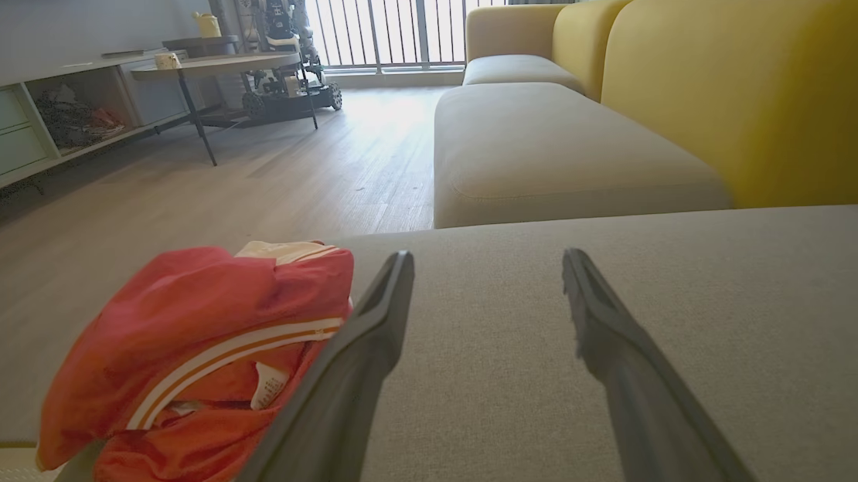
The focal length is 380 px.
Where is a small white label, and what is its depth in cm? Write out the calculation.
Position in the image: (274, 379)
Endpoints: (267, 406), (272, 368)
Apparent size = √((272 - 267)² + (406 - 368)²) = 38 px
True size ≈ 2.4 cm
Depth = focal length × true size / apparent size = 380 × 2.4 / 38 = 24.0 cm
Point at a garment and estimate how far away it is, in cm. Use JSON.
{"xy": [205, 337], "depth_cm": 23.9}
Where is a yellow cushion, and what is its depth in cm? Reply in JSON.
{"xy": [800, 76], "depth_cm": 60.0}
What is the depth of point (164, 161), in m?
1.834
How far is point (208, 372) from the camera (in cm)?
24.0
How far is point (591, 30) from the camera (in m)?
1.586
